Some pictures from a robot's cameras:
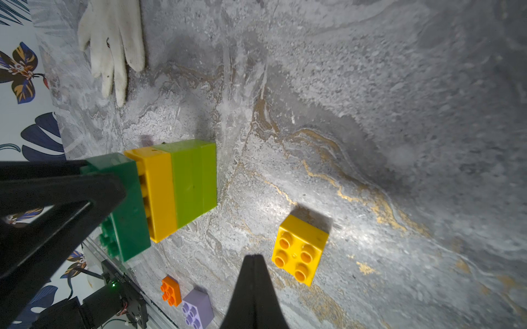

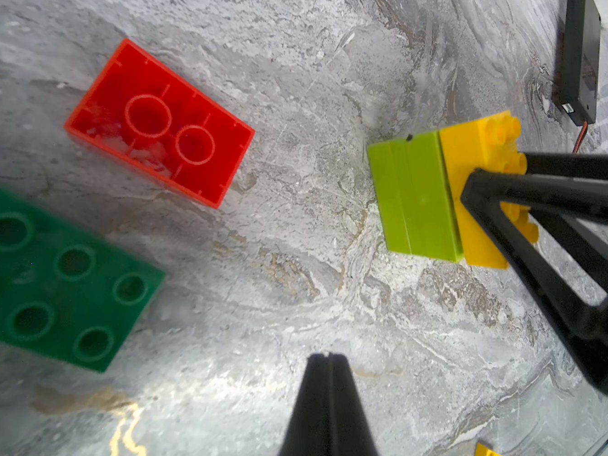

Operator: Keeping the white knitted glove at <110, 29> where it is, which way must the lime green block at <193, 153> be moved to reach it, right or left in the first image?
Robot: left
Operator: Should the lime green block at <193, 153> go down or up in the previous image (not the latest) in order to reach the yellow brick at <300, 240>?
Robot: down
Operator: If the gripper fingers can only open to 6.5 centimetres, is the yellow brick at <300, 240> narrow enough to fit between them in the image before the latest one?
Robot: yes
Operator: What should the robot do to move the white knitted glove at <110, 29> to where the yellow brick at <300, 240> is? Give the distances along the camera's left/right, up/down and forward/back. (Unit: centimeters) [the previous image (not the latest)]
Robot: right: 20.9 centimetres; down: 20.2 centimetres; back: 9.9 centimetres
